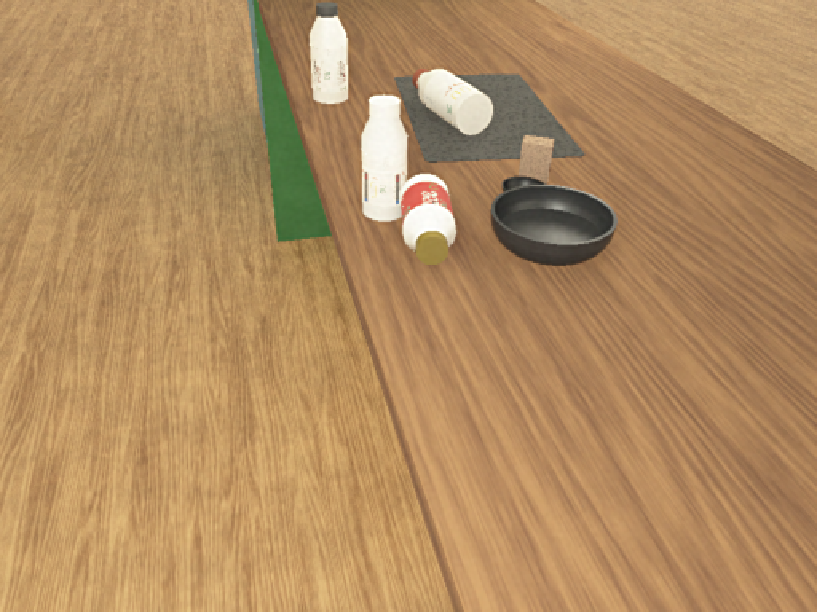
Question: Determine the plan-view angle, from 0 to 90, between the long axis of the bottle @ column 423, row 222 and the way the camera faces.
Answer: approx. 4 deg

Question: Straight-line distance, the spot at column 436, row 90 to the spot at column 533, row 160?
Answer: approx. 220 millimetres

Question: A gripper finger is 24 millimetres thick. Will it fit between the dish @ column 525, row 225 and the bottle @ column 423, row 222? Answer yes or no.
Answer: yes

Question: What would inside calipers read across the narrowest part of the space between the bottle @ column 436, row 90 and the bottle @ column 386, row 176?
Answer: approx. 196 millimetres

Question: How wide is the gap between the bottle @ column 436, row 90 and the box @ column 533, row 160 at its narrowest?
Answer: approx. 128 millimetres

